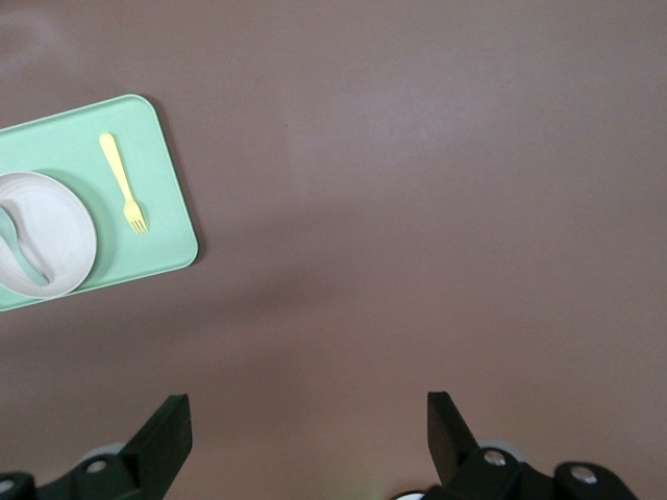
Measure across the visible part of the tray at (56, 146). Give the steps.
Actual size ≈ 26.8 cm
Edges: (71, 111), (119, 282)
Apparent size = √((119 - 71)² + (282 - 111)²) = 178 px
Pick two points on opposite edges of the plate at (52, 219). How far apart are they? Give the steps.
Actual size ≈ 19.1 cm
Edges: (48, 176), (48, 298)
Apparent size = 298 - 176 = 122 px
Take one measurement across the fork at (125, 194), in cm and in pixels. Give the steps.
Actual size ≈ 15.7 cm
Edges: (103, 133), (140, 233)
Apparent size = √((140 - 103)² + (233 - 133)²) = 107 px
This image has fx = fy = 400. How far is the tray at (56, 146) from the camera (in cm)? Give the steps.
Depth = focal length × actual size / apparent size = 400 × 26.8 / 178 = 60.2 cm
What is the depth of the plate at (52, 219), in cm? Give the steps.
Depth = focal length × actual size / apparent size = 400 × 19.1 / 122 = 62.6 cm
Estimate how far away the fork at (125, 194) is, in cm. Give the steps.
Depth = focal length × actual size / apparent size = 400 × 15.7 / 107 = 58.7 cm
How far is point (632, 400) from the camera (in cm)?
66.6
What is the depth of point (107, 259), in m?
0.639
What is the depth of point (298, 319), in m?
0.655
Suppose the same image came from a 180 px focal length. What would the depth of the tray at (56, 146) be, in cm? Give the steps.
Depth = focal length × actual size / apparent size = 180 × 26.8 / 178 = 27.1 cm
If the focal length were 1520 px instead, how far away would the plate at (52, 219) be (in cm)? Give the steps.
Depth = focal length × actual size / apparent size = 1520 × 19.1 / 122 = 238.0 cm
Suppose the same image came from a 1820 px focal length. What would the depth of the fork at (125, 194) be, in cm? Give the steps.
Depth = focal length × actual size / apparent size = 1820 × 15.7 / 107 = 267.0 cm
